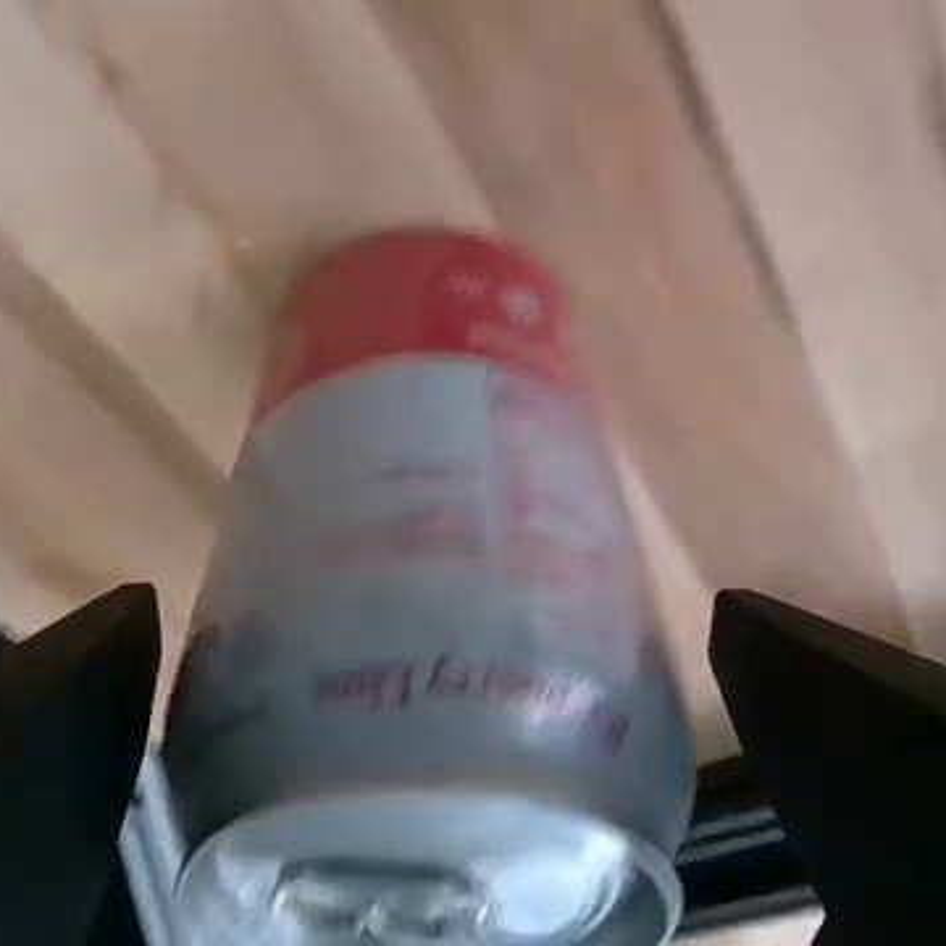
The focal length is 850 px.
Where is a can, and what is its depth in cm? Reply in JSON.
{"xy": [427, 750], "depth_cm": 7.8}
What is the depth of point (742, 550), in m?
0.209
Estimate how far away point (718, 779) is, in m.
0.260
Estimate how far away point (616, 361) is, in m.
0.180
